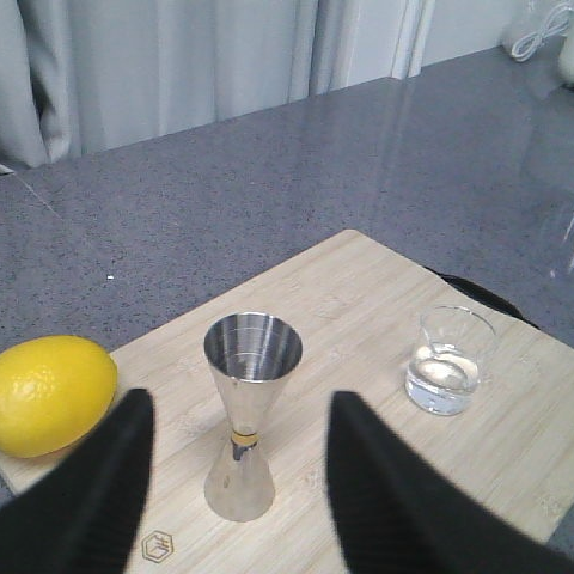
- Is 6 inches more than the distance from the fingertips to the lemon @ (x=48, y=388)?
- Nope
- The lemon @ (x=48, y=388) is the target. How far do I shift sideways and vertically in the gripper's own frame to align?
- Left: 4.1 inches / down: 4.2 inches
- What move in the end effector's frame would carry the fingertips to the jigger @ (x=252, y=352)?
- Right: 0.3 inches / down: 2.9 inches / forward: 6.4 inches
